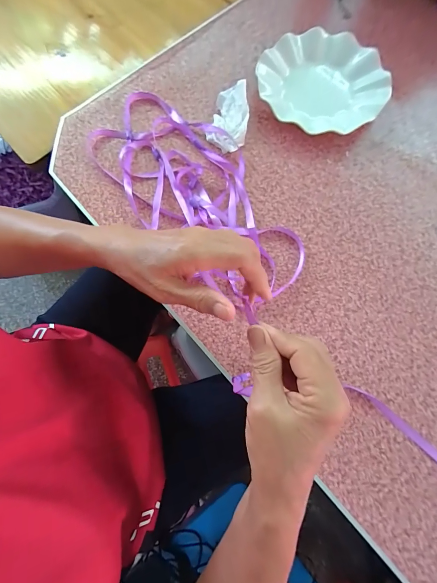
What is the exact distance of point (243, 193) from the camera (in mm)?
397

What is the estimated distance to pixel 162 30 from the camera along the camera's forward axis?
527 millimetres

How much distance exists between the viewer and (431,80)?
1.502ft

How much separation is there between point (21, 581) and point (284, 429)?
17.0 cm

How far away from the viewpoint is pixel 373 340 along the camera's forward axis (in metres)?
0.36

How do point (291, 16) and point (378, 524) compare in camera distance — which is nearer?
point (378, 524)

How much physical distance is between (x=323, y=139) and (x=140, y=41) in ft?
1.32

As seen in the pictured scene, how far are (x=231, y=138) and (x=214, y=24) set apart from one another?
21.8cm

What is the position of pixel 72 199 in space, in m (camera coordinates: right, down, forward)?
(-0.204, -0.128, 0.388)

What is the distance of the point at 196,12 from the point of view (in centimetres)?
52.0

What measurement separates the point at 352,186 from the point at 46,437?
0.45 meters

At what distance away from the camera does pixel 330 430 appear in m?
0.20

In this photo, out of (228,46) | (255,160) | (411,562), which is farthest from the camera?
(228,46)

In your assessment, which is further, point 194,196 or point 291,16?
point 291,16

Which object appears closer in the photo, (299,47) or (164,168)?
(164,168)

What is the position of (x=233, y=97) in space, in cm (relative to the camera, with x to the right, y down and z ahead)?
(2.0, -27.5, 41.0)

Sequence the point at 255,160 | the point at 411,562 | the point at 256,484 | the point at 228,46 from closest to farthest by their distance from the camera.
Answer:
1. the point at 256,484
2. the point at 411,562
3. the point at 255,160
4. the point at 228,46

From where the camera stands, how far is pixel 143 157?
407 millimetres

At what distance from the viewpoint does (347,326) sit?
1.189ft

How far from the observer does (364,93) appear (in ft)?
1.41

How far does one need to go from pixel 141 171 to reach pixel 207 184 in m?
0.10

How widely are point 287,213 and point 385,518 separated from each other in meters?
0.36

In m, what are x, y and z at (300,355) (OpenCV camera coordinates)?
(0.060, 0.047, 0.219)
